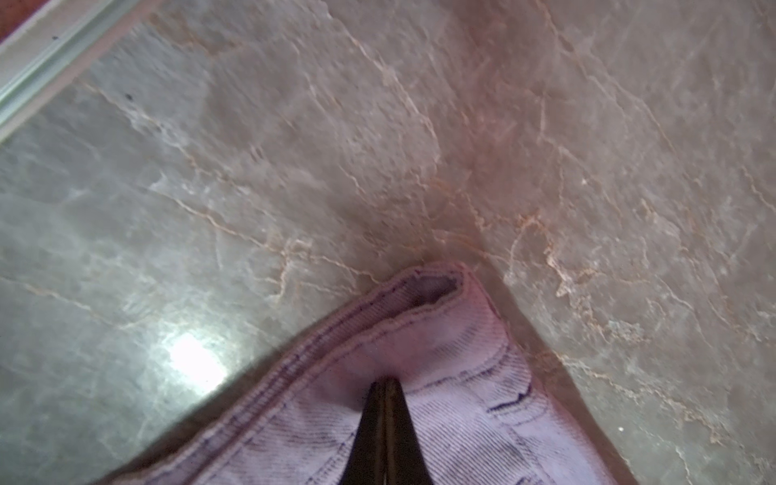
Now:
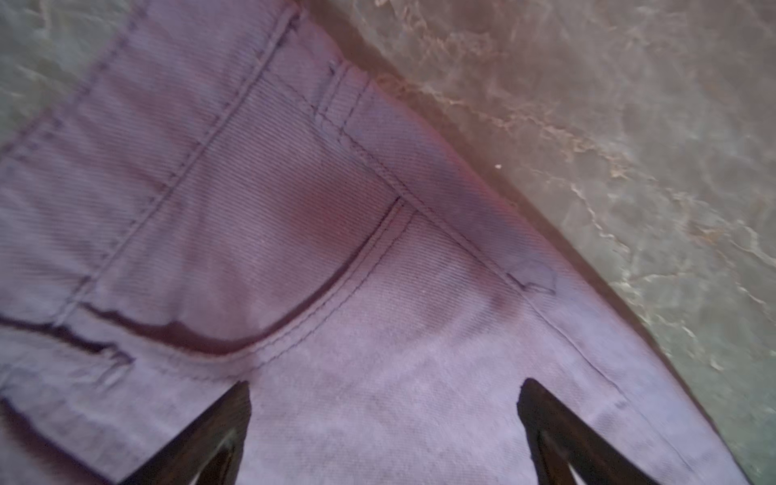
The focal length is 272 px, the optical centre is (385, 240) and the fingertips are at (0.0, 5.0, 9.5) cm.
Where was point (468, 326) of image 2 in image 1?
out of view
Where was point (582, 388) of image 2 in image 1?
out of view
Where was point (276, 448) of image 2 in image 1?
out of view
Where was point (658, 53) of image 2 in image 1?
[767, 348]
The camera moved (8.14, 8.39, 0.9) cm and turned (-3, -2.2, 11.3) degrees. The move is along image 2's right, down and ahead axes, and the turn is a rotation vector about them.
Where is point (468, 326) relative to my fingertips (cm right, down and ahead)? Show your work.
Match in image 1: out of view, so can't triangulate
Depth by eye ≈ 12.6 cm
Right of the camera ≈ 3.8 cm
Down from the camera ≈ 3.7 cm
From the fingertips = (right, down, depth) - fingertips = (3.8, 3.7, 12.6) - (0.0, 5.0, 9.5) = (3.8, -1.3, 3.1) cm
Is that point where the fingertips would close? no
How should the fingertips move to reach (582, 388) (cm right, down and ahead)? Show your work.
Match in image 1: out of view, so can't triangulate
Depth by eye ≈ 14.3 cm
Right of the camera ≈ 10.4 cm
Down from the camera ≈ 7.3 cm
From the fingertips = (right, down, depth) - fingertips = (10.4, 7.3, 14.3) - (0.0, 5.0, 9.5) = (10.4, 2.3, 4.8) cm
Is that point where the fingertips would close? no
